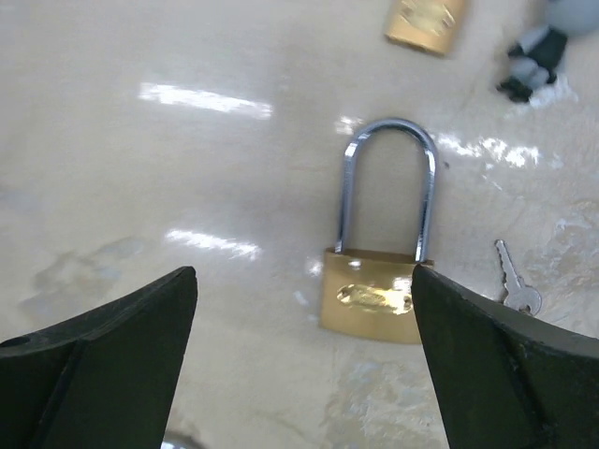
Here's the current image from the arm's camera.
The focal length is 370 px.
Question: Order the spot at pixel 419,71 and the spot at pixel 139,198 by distance to the camera: which is closest? Answer in a sentence.
Answer: Of the spot at pixel 419,71 and the spot at pixel 139,198, nearest the camera position is the spot at pixel 419,71.

Question: What distance separates the spot at pixel 489,244 from the camera? Answer in a sentence.
Answer: The scene depth at the spot at pixel 489,244 is 0.189m.

Question: Which one's nearer, the spot at pixel 400,260 or the spot at pixel 86,172? Answer in a sentence.
Answer: In the depth comparison of the spot at pixel 400,260 and the spot at pixel 86,172, the closer one is the spot at pixel 400,260.

Question: What is the distance between the camera and the spot at pixel 22,273? Answer in a sentence.
Answer: The spot at pixel 22,273 is at a depth of 0.248m.

Question: Estimate the distance from the camera to the spot at pixel 134,155. Answer in a sentence.
Answer: The camera sees the spot at pixel 134,155 at a depth of 0.213m.

Question: what's the real distance the spot at pixel 22,273 to the spot at pixel 139,198
Answer in a sentence.
Answer: Measured in 3D, the distance from the spot at pixel 22,273 to the spot at pixel 139,198 is 0.110m.

Question: Length of the straight line joining the spot at pixel 400,260 and the spot at pixel 134,155? Answer in a sentence.
Answer: The 3D distance between the spot at pixel 400,260 and the spot at pixel 134,155 comes to 0.161m.

Question: What is the direct line distance between the spot at pixel 419,71 and the spot at pixel 489,244? Answer in a sentence.
Answer: distance from the spot at pixel 419,71 to the spot at pixel 489,244 is roughly 0.094m

